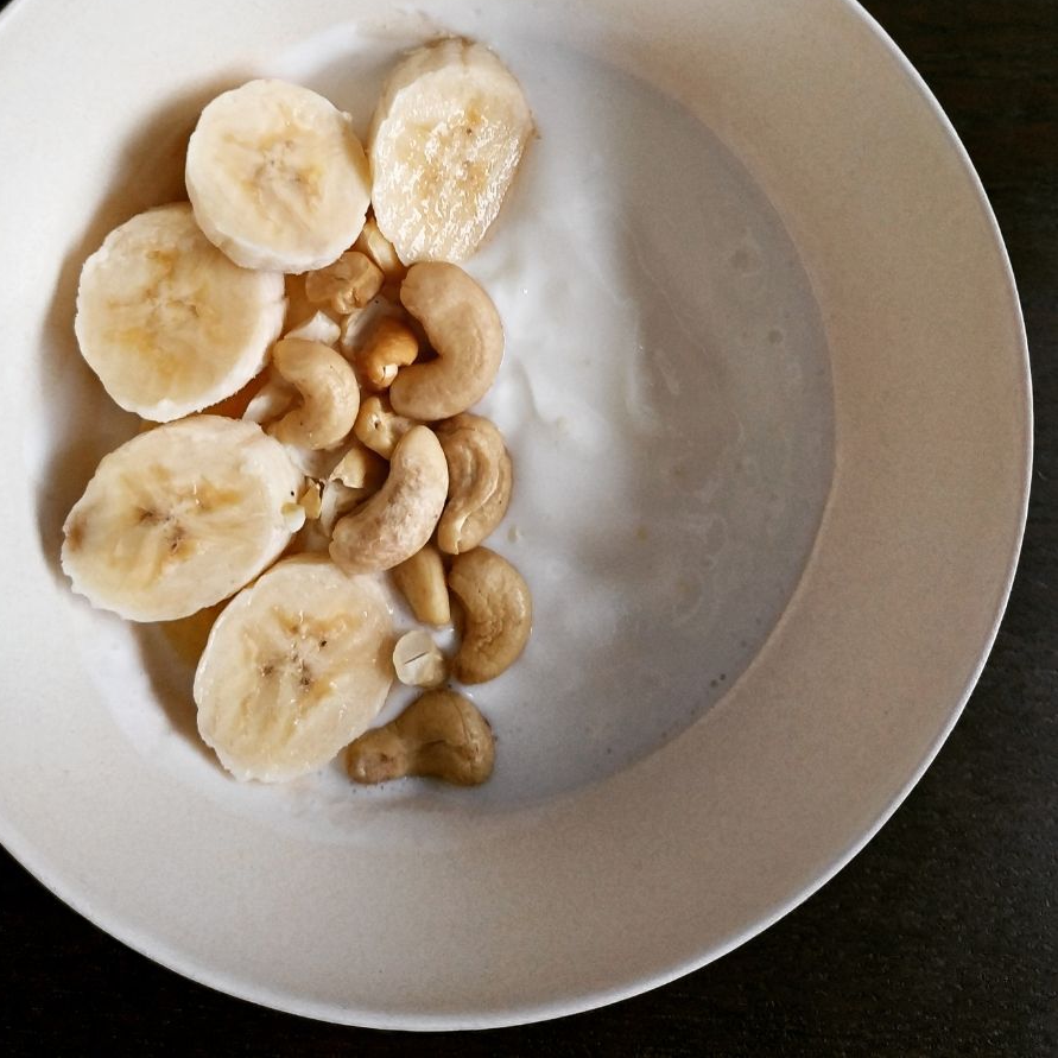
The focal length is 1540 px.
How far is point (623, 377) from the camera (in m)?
0.232
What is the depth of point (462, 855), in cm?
22.4
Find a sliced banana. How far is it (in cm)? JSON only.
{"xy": [181, 517], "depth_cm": 22.0}
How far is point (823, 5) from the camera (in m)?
0.214
